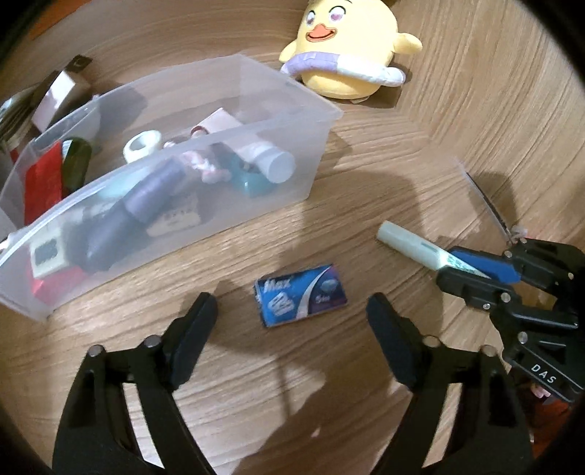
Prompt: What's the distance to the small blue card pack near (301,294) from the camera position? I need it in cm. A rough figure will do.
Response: Around 12 cm.

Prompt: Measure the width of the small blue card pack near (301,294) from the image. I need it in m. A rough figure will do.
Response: Around 0.03 m.

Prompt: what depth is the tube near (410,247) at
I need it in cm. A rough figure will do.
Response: Around 13 cm.

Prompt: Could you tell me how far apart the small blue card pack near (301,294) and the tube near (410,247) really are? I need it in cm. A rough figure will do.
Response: Around 8 cm.

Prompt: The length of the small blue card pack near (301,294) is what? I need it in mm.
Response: Around 49 mm.

